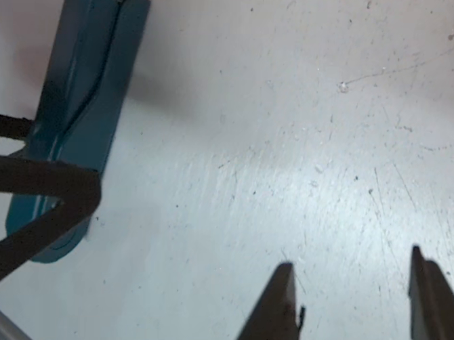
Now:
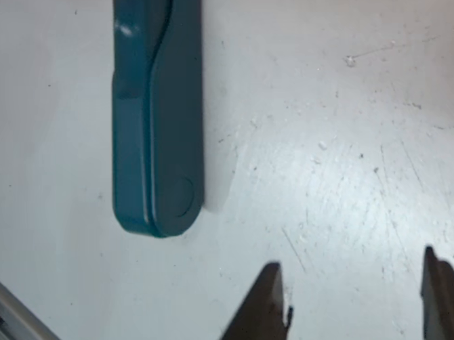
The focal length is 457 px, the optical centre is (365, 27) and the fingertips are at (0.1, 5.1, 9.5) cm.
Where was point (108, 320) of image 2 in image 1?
out of view
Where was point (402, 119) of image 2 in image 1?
[394, 142]
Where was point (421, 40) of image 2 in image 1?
[410, 66]
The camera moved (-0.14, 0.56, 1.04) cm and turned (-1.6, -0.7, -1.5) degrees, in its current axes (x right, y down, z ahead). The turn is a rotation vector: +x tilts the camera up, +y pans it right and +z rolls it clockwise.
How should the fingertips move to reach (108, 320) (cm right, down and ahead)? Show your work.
Same point in image 1: out of view, so can't triangulate
Depth by eye ≈ 25.0 cm
Right of the camera ≈ -14.1 cm
Down from the camera ≈ 15.0 cm
Offset = (right, down, depth) − fingertips = (-14.1, 15.0, 25.0) − (0.1, 5.1, 9.5) = (-14.2, 9.9, 15.5) cm
Between the fingers? no
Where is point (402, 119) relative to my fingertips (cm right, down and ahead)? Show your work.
Same point in image 1: (394, 142)
Lens distortion: small, but non-square pixels can throw off triangulation
Depth by eye ≈ 18.8 cm
Right of the camera ≈ 1.5 cm
Down from the camera ≈ 3.5 cm
Offset = (right, down, depth) − fingertips = (1.5, 3.5, 18.8) − (0.1, 5.1, 9.5) = (1.4, -1.6, 9.3) cm
Between the fingers? no
